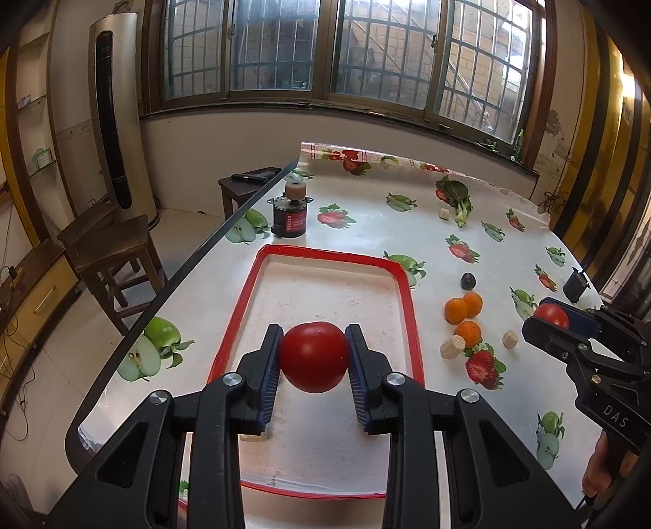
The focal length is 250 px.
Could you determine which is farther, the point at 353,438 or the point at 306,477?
the point at 353,438

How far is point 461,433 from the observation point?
0.051 meters

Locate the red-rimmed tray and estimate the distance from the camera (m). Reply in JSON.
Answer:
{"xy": [407, 293], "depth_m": 0.312}

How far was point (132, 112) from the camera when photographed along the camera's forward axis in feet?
3.692

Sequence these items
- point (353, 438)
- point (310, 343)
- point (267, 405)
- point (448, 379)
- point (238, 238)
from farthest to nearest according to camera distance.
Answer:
point (238, 238), point (448, 379), point (353, 438), point (310, 343), point (267, 405)

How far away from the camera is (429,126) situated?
3.629 feet

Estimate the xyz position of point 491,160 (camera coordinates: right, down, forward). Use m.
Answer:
(1.011, -0.604, 1.057)

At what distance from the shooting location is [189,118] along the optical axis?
1.328m

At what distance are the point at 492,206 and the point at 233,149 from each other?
1.457 meters

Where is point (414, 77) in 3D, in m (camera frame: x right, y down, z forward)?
(0.597, -1.116, 1.071)

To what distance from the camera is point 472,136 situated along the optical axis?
1.081 m

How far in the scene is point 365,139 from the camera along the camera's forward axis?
1221 mm

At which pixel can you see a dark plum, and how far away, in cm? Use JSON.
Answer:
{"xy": [468, 280], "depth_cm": 34.5}

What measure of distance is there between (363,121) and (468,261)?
3.512 feet

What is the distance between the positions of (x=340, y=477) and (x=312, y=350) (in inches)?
6.77

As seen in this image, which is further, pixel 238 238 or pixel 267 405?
pixel 238 238

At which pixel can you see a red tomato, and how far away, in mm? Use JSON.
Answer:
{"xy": [313, 357], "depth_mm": 95}

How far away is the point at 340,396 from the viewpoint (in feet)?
0.750

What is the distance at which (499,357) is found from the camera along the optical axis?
26.2 cm

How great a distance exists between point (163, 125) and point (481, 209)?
1.959 meters
